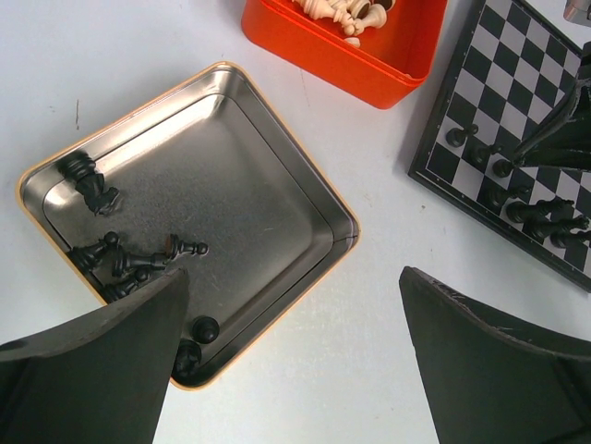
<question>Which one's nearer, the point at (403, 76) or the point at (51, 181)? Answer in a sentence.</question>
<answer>That's the point at (51, 181).</answer>
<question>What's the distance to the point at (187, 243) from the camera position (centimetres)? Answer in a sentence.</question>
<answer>I'd estimate 28.7 centimetres.</answer>
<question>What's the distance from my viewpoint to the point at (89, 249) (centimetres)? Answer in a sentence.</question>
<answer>The depth is 25.7 centimetres.</answer>
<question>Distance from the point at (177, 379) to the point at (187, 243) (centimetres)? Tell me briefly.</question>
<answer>Best guess: 10.1 centimetres.</answer>
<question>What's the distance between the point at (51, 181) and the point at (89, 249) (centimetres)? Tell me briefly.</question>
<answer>Around 5.6 centimetres.</answer>
